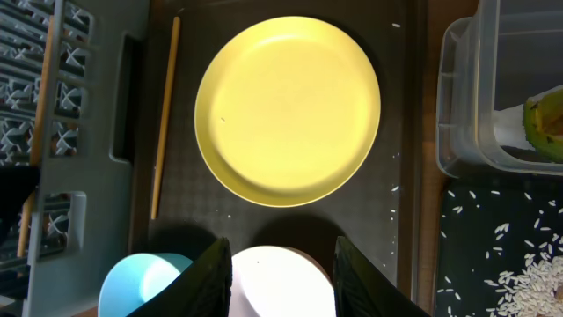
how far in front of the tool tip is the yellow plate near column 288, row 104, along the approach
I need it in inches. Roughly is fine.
8 inches more.
